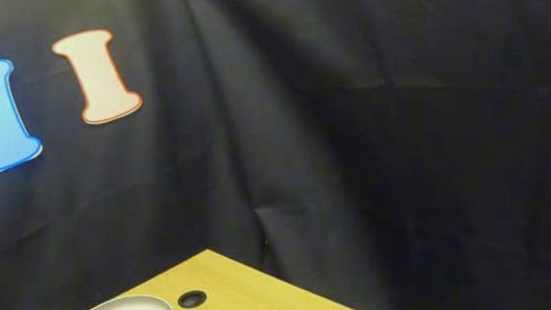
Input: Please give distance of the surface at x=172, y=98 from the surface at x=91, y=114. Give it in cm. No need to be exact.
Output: Approximately 24 cm.
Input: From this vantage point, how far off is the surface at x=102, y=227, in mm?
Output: Depth: 729 mm.
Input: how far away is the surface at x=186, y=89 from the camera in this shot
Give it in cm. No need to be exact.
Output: The surface at x=186, y=89 sits about 96 cm away.
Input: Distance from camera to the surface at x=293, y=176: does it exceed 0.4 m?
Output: Yes
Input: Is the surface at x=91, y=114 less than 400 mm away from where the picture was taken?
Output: No
